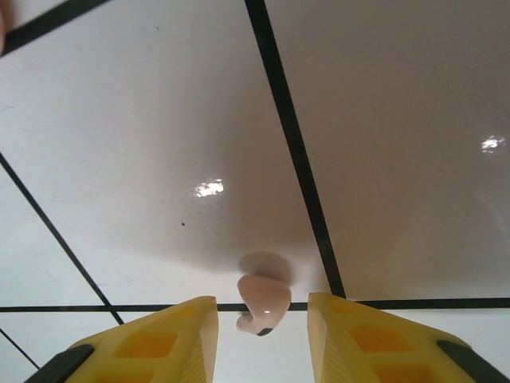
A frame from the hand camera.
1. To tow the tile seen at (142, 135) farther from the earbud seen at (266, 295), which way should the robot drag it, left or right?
left
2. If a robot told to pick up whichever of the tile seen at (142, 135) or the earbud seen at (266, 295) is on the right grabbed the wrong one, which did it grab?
the tile
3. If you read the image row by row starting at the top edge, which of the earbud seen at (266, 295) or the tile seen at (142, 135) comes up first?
the tile
